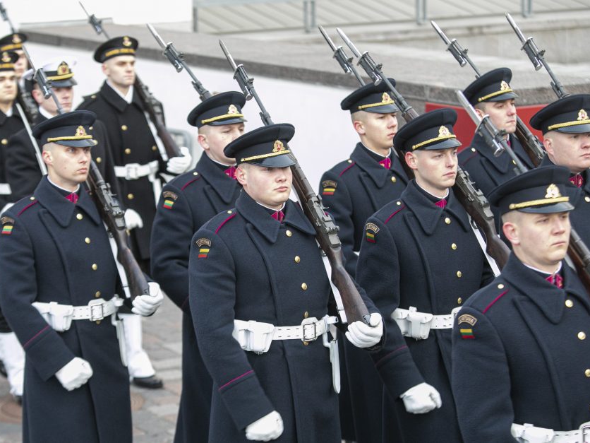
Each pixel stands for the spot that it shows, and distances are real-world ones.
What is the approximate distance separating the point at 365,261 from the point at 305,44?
469 inches

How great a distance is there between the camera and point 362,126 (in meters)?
10.7

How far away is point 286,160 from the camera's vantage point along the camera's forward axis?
26.6 feet

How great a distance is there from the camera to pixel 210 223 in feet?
27.0

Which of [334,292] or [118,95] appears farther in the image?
[118,95]

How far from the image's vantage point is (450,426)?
8.51 m

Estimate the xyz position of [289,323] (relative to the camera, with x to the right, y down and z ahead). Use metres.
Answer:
(-0.02, 0.41, 8.10)

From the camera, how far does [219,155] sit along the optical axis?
34.3 ft

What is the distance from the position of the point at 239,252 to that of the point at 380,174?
8.29 feet

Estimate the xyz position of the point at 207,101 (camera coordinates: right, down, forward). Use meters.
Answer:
(-0.45, -0.62, 10.40)

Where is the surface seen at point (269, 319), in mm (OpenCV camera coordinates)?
(-103, 390, 8049)

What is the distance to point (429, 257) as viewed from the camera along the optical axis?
8784 millimetres

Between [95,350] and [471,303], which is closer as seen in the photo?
[471,303]

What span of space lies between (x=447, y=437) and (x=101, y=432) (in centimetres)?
177

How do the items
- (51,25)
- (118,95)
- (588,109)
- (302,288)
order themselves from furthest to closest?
1. (51,25)
2. (118,95)
3. (588,109)
4. (302,288)

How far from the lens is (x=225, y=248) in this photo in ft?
26.3

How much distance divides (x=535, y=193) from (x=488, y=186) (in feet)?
12.9

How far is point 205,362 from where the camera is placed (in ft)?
26.0

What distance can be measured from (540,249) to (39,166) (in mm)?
5890

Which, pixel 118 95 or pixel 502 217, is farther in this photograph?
pixel 118 95

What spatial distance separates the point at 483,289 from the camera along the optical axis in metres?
7.00

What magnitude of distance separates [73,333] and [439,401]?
72.9 inches

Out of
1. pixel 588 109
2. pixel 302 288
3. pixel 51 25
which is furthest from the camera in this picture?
pixel 51 25
